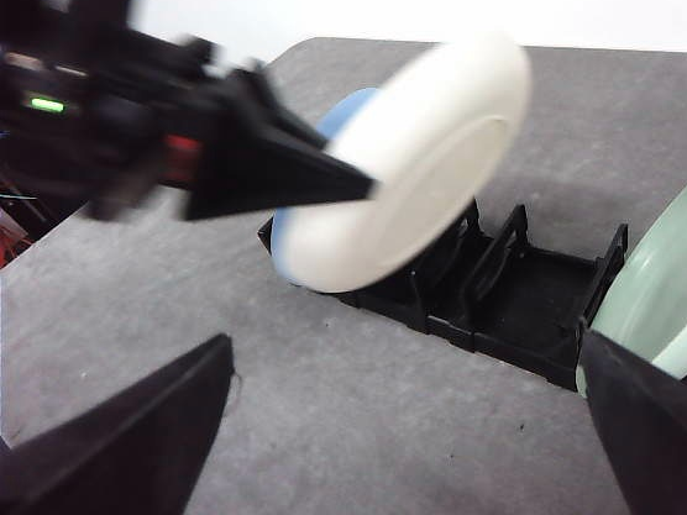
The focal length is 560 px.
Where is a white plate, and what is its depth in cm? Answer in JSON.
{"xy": [433, 137], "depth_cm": 28.1}
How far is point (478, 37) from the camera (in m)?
0.294
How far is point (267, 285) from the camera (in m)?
0.612
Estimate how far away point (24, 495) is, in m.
0.066
